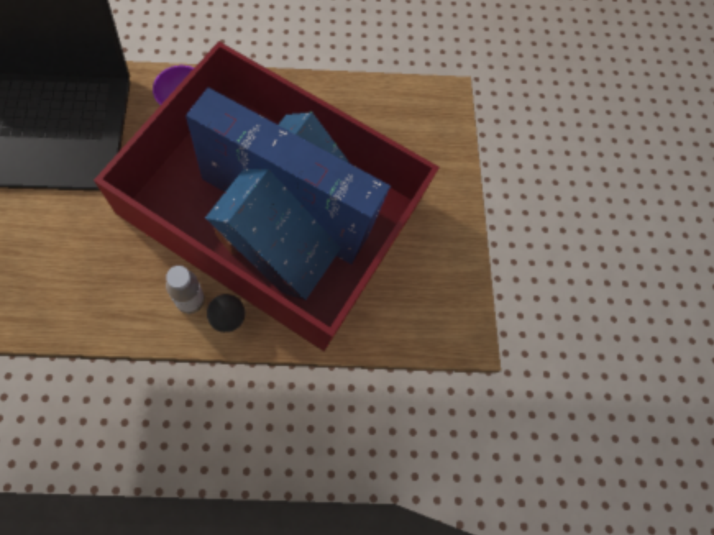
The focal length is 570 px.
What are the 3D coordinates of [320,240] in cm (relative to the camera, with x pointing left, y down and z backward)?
(5.4, -4.0, -83.3)

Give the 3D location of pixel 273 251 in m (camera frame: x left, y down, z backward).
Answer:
(0.116, -0.021, -0.775)

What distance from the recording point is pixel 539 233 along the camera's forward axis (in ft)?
6.419

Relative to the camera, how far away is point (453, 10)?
7.264 ft

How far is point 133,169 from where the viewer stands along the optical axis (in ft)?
2.733

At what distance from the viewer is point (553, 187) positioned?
6.628 feet

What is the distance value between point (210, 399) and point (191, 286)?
3.187 ft

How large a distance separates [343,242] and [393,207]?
14.6cm

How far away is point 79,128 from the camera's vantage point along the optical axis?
0.899 m

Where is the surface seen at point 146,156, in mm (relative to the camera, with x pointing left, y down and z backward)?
(327, -172, -847)

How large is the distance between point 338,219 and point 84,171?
0.440 m

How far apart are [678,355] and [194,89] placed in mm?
1697

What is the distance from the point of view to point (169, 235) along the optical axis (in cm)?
78.4

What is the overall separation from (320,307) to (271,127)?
0.942 feet

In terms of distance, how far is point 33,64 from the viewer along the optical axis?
898mm

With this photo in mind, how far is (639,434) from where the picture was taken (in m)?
1.794

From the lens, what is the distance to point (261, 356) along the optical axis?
841mm
